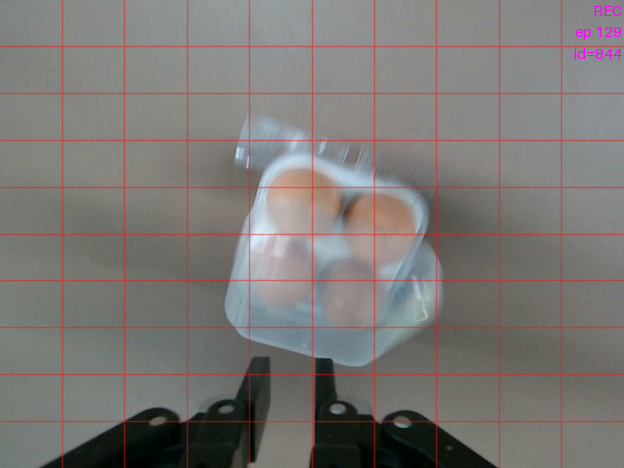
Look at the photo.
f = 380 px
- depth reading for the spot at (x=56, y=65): 22.0 centimetres.
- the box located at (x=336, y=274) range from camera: 23.3 centimetres.
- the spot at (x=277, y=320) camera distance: 27.0 centimetres.
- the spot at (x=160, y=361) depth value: 31.3 centimetres.
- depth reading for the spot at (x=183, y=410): 33.6 centimetres.
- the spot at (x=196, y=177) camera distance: 24.9 centimetres.
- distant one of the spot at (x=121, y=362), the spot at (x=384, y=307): The spot at (x=121, y=362).
